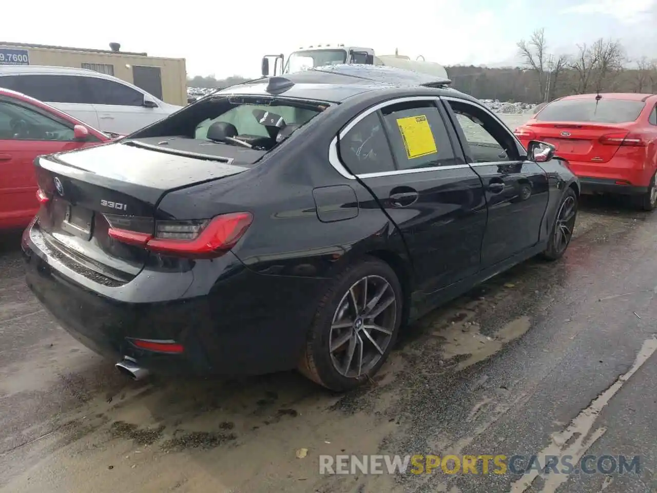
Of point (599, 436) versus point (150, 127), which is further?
point (150, 127)

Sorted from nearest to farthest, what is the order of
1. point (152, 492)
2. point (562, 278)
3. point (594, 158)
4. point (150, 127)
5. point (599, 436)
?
point (152, 492) → point (599, 436) → point (150, 127) → point (562, 278) → point (594, 158)

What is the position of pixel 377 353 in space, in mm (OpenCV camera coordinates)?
(286, 622, 3137)

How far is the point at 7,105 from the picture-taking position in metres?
5.09

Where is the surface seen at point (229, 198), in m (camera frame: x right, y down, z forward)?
(-0.43, -0.21, 2.35)

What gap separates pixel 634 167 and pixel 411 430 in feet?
18.8

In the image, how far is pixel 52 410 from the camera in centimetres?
278

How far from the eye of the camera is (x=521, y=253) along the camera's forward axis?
14.6 ft

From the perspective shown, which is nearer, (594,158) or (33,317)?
(33,317)

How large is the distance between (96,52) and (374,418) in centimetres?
1479

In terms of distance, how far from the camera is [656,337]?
12.3 ft

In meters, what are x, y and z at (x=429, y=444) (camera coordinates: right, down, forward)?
(0.49, 0.96, 2.60)

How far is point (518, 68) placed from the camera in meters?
40.7

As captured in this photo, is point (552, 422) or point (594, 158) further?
point (594, 158)

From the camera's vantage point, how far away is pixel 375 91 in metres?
3.18

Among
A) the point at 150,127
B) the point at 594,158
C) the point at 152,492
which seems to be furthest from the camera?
the point at 594,158

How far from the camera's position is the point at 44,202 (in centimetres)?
300

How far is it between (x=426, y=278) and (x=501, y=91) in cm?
3817

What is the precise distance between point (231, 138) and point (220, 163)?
61cm

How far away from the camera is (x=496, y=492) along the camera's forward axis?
91.1 inches

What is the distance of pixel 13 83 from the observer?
7652mm

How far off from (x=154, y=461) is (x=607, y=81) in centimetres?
3746

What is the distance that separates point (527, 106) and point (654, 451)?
3307 centimetres
